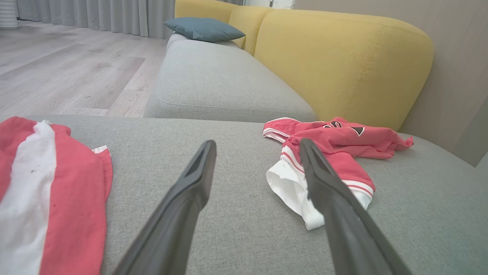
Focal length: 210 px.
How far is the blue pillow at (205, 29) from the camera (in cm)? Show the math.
Physical size ~ 64.1 cm
Edges: (164, 24), (244, 34)
Size in the image = sqrt((244 - 164)**2 + (34 - 24)**2) = 81 px
Distance = focal length * physical size / size in the image = 210 * 64.1 / 81 = 166.2 cm
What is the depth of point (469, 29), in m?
0.62
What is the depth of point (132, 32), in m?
3.11
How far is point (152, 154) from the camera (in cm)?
30.8
